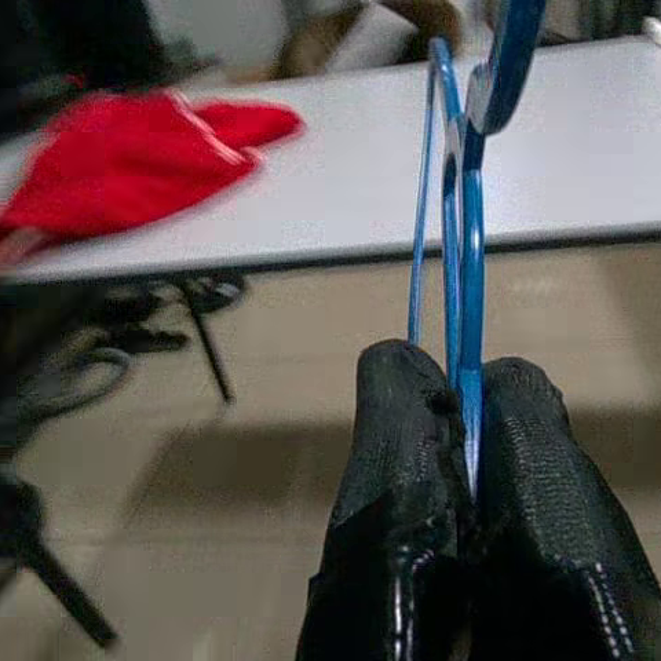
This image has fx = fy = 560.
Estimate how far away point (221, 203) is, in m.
0.478
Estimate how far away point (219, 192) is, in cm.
49.5
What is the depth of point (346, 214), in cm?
41.9
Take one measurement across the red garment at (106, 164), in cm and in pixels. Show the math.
Physical size ~ 29.1 cm
Endpoints: (7, 196), (287, 106)
Size in the image = sqrt((287 - 7)**2 + (196 - 106)**2) = 294 px
